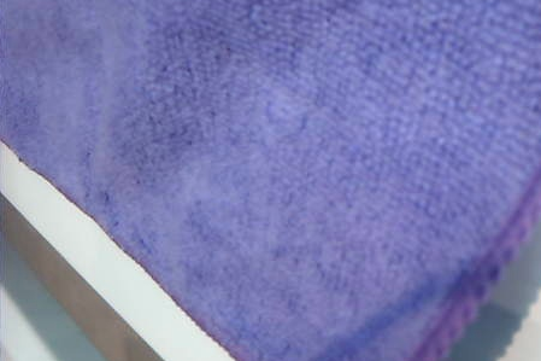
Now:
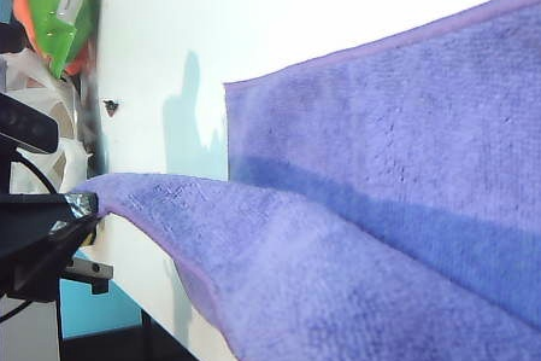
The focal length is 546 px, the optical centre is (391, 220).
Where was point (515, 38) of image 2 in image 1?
out of view
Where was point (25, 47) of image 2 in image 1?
out of view
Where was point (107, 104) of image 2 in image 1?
out of view
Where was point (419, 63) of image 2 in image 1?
out of view
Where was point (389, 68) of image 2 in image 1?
out of view
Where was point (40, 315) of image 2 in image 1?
out of view
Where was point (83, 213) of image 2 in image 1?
out of view
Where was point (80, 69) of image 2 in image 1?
out of view
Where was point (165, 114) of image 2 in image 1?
out of view
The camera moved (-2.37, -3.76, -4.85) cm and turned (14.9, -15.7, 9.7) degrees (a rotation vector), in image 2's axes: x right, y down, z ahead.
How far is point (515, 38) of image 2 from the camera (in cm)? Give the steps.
Same point in image 1: out of view, so can't triangulate
Depth by eye ≈ 15.3 cm
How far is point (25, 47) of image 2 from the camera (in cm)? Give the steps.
Same point in image 1: out of view, so can't triangulate
Depth by eye ≈ 71.3 cm
